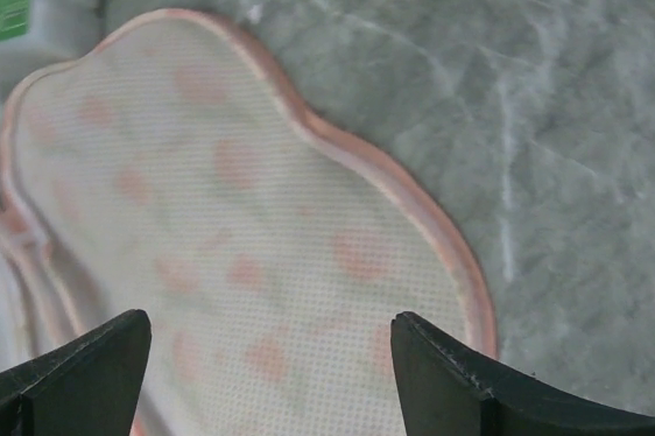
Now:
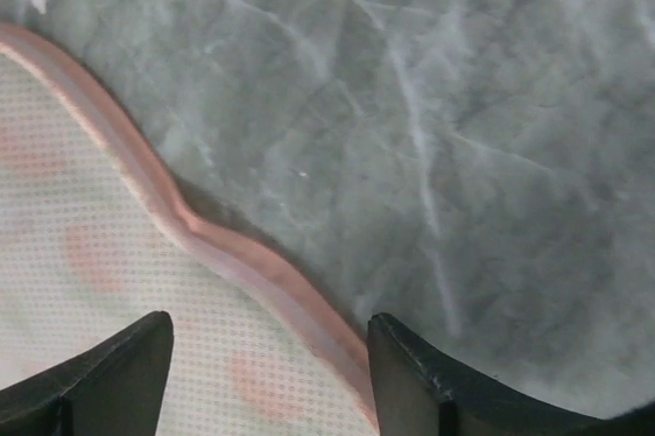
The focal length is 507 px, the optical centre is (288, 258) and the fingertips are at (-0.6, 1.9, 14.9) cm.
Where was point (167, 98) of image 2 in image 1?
[332, 91]
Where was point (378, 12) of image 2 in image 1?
[495, 58]
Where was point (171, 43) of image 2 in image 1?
[345, 56]
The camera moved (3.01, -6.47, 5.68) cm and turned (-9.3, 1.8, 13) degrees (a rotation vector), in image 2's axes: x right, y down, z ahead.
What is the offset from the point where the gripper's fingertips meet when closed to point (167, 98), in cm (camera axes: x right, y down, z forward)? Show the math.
Match in image 1: (332, 91)
Lens distortion: small
Corrected for the turn = (332, 91) rotated by (9.3, -1.8, -13) degrees = (268, -10)
Shift in y = -10 − 98 = -108 px
Pixels from centre = -10 − 258 = -268 px
Depth = (focal length × move down − pixels from centre × move ahead) ÷ shift = (507 × (-6.47) − (-268) × 5.68) ÷ (-108) = (-3280.29 − (-1522.24)) ÷ (-108) = -1758.05 ÷ (-108) = 16.3 cm
Right of the camera = (x − centre x) × depth ÷ focal length = (167 − 288) × 16.3 ÷ 507 = -3.9 cm
Down from the camera = (y − centre y) × depth ÷ focal length = (98 − 258) × 16.3 ÷ 507 = -5.1 cm
Offset = (right, down, depth) − fingertips = (-3.9, -5.1, 16.3) − (-0.6, 1.9, 14.9) = (-3.3, -7.0, 1.4) cm
Would the fingertips close on that exact spot? no
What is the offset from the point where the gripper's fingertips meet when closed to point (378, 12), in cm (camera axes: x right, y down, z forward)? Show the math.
Match in image 1: (495, 58)
Lens distortion: small
Corrected for the turn = (495, 58) rotated by (9.3, -1.8, -13) degrees = (431, -86)
Shift in y = -86 − 12 = -98 px
Pixels from centre = -86 − 258 = -344 px
Depth = (focal length × move down − pixels from centre × move ahead) ÷ shift = (507 × (-6.47) − (-344) × 5.68) ÷ (-98) = (-3280.29 − (-1953.92)) ÷ (-98) = -1326.37 ÷ (-98) = 13.5 cm
Right of the camera = (x − centre x) × depth ÷ focal length = (378 − 288) × 13.5 ÷ 507 = 2.4 cm
Down from the camera = (y − centre y) × depth ÷ focal length = (12 − 258) × 13.5 ÷ 507 = -6.6 cm
Offset = (right, down, depth) − fingertips = (2.4, -6.6, 13.5) − (-0.6, 1.9, 14.9) = (3.0, -8.5, -1.4) cm
Would the fingertips close on that exact spot? no
